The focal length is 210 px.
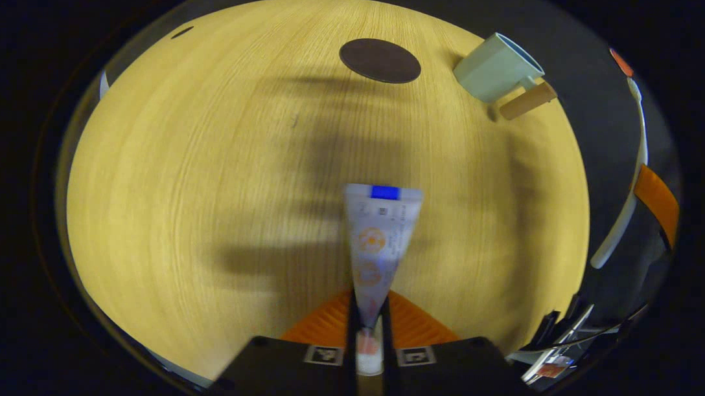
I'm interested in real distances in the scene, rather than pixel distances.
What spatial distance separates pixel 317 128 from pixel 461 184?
5.72 inches

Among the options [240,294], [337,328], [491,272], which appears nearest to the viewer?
[337,328]

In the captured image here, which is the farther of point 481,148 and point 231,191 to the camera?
point 481,148

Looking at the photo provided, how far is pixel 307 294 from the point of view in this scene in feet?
0.447

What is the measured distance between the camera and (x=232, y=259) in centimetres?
13.0

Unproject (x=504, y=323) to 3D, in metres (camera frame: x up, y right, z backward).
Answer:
(-0.187, 0.194, -0.166)

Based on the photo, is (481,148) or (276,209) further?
(481,148)

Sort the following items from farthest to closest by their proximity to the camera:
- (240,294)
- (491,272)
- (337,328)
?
(491,272) > (240,294) > (337,328)

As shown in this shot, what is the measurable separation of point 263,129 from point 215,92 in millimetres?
88

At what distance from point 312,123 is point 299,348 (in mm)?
173

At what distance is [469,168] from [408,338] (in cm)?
18.3

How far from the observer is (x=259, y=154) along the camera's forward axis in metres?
0.148

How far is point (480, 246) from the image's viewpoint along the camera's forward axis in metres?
0.173

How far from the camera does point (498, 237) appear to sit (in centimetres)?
18.1

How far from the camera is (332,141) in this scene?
16.1 cm

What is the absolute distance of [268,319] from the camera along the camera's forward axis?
126mm

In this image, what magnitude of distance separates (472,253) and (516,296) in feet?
0.412

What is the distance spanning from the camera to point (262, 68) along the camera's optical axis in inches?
6.41

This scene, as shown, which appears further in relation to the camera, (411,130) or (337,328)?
(411,130)

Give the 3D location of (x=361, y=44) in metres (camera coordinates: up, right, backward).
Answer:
(0.224, 0.006, -0.197)

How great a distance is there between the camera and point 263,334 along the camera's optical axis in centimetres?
12.1

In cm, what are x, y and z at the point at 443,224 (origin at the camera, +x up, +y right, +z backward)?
(-2.7, 8.0, -16.9)

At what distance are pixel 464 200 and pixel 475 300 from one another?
122mm
